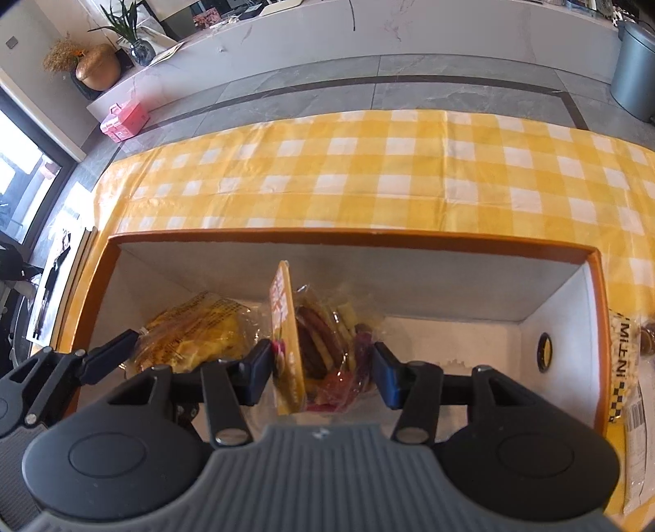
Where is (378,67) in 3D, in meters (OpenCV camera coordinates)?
(0.219, -0.828, 1.009)

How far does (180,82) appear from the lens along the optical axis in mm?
1314

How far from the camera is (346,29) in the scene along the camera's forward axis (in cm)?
95.0

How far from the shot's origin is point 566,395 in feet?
0.320

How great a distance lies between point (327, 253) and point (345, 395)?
67 mm

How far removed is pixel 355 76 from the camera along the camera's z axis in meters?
1.018

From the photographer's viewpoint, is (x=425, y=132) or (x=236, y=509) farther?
(x=425, y=132)

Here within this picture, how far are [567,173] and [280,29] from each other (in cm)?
129.0

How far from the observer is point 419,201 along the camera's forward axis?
259 mm

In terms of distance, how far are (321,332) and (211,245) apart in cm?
8.3

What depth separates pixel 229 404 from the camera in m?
0.068

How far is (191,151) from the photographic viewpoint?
1.321ft

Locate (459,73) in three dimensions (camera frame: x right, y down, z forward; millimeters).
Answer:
(513, -756, 884)

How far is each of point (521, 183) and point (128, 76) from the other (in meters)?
2.057

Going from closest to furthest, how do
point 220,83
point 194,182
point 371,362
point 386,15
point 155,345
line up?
point 371,362 → point 155,345 → point 194,182 → point 386,15 → point 220,83

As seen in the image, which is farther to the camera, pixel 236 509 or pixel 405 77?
pixel 405 77

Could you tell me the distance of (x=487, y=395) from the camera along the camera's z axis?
0.069 m

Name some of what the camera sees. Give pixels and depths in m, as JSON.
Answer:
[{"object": "orange-rimmed box", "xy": [450, 240], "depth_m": 0.117}, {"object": "packet", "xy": [324, 348], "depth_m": 0.131}]
